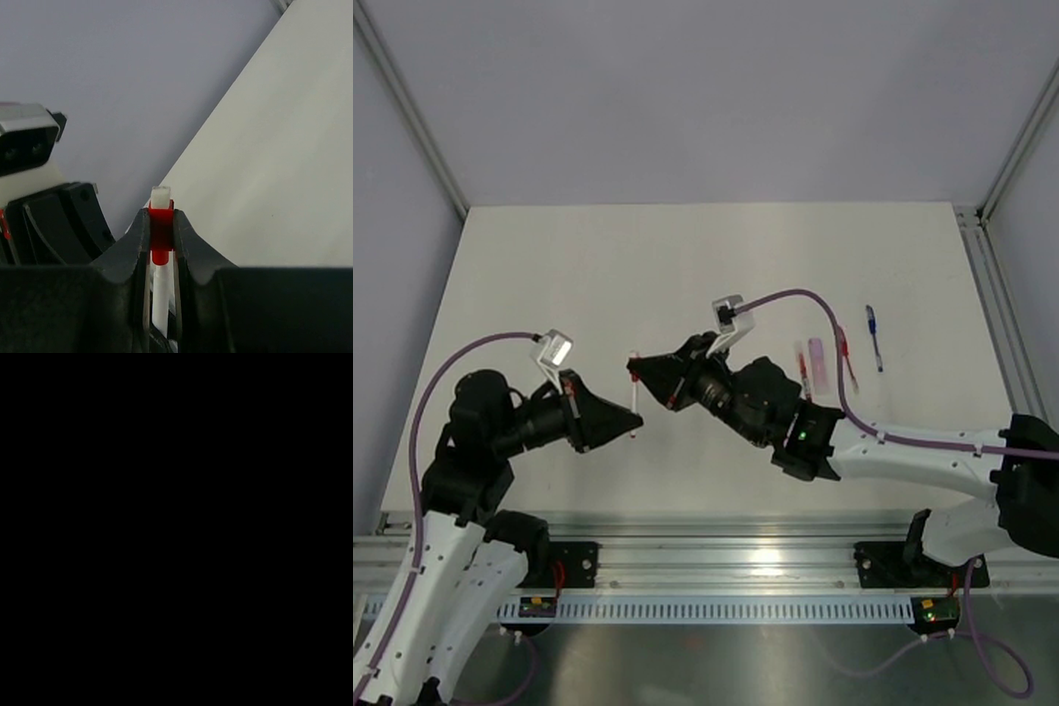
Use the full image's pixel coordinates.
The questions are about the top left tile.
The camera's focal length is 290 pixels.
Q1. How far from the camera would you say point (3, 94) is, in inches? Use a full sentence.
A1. The camera sees point (3, 94) at a depth of 20.3 in.

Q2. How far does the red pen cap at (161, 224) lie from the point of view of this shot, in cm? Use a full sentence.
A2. The distance from the camera to the red pen cap at (161, 224) is 13.4 cm.

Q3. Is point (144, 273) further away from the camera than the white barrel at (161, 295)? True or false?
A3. False.

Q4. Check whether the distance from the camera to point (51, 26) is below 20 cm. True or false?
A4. False.

